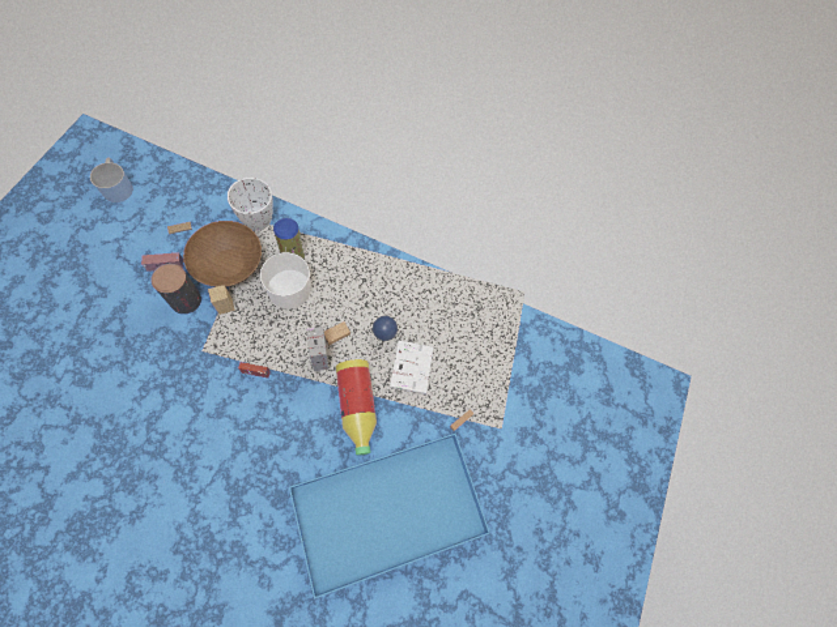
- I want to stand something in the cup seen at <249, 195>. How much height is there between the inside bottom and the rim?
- 9.2 centimetres
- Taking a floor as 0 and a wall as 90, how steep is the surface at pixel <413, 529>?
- 0 degrees
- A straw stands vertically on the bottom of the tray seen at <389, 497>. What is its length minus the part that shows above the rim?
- 3.0 centimetres
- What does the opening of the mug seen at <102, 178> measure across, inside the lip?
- 6.8 centimetres
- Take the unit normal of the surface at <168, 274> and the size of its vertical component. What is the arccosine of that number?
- 0 degrees
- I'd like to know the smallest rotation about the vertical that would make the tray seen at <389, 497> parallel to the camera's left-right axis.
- 18 degrees
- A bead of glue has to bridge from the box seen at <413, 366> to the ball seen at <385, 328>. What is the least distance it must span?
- 1.3 centimetres
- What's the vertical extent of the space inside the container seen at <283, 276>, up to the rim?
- 7.4 centimetres
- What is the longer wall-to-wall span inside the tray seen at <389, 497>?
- 34.1 centimetres
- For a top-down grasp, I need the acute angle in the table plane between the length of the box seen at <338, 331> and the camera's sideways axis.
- 31 degrees
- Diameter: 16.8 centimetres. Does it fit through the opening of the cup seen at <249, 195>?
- nope
